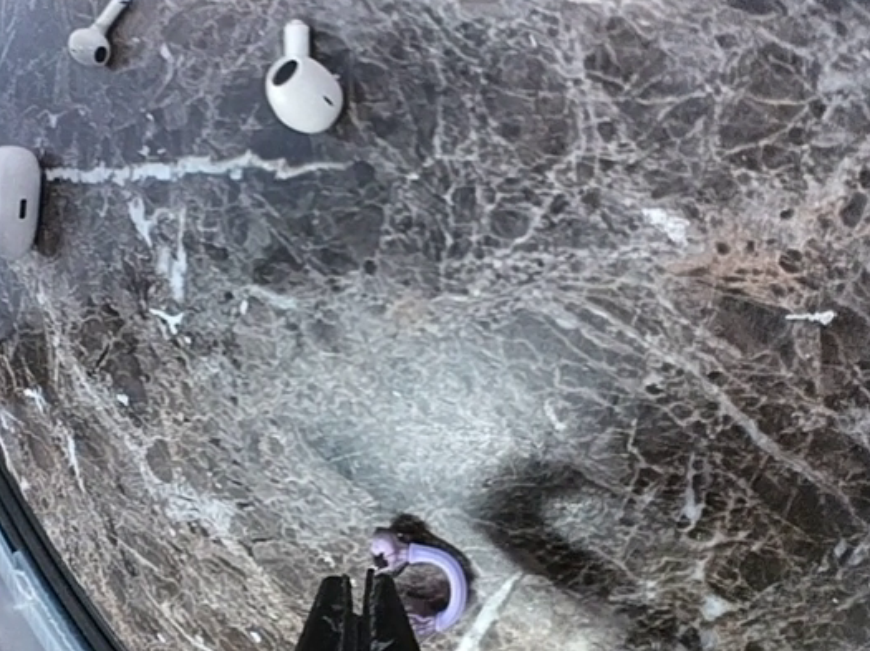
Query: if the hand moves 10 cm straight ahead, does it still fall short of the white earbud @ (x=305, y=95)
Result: no
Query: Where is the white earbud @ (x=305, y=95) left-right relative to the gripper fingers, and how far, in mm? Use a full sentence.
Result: The sideways correction needed to align the end effector with the white earbud @ (x=305, y=95) is 11 mm left.
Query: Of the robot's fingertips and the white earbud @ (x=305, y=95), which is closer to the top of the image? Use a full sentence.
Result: The white earbud @ (x=305, y=95) is closer to the top edge than the robot's fingertips.
